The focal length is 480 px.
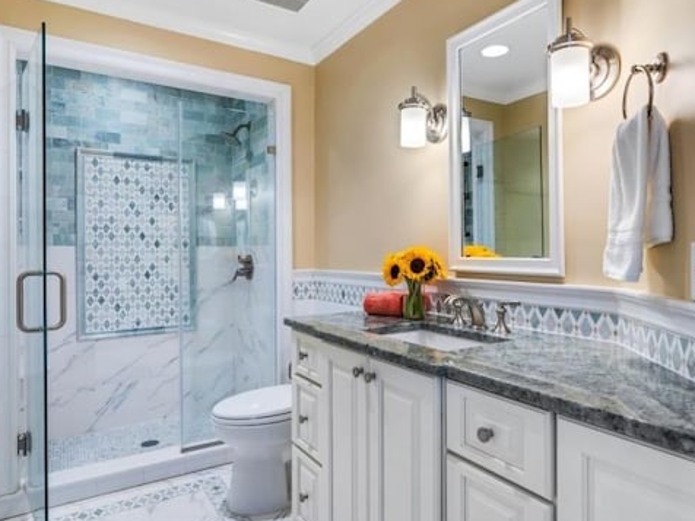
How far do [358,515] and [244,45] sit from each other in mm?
2527

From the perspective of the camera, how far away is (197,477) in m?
2.62

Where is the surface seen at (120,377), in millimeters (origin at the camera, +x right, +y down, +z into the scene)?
(-1512, 782, 3360)

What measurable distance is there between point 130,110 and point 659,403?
350 cm

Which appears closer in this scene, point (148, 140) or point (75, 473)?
point (75, 473)

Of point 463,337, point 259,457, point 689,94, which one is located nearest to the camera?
point 689,94

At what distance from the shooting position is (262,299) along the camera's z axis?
10.1ft

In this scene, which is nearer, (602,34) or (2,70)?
(602,34)

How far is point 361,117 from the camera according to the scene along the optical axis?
2.61 metres

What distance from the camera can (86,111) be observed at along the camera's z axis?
3.27 metres

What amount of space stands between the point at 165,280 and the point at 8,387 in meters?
1.31

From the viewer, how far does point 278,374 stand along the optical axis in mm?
2974

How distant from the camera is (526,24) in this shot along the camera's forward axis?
166 centimetres

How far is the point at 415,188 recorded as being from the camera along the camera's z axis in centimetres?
223

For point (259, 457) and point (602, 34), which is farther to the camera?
point (259, 457)

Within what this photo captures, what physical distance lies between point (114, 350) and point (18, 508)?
1.14 m

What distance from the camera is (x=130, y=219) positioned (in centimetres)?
342

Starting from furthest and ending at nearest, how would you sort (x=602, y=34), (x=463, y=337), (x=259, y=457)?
(x=259, y=457)
(x=463, y=337)
(x=602, y=34)

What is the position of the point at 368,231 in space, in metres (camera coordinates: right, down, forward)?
(0.12, -0.15, 2.56)

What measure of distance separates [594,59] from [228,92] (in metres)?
2.08

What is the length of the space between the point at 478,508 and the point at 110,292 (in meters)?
2.96

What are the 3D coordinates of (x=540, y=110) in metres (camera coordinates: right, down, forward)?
(0.66, -0.51, 1.61)

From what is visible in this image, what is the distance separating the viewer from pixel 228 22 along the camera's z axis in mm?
2708
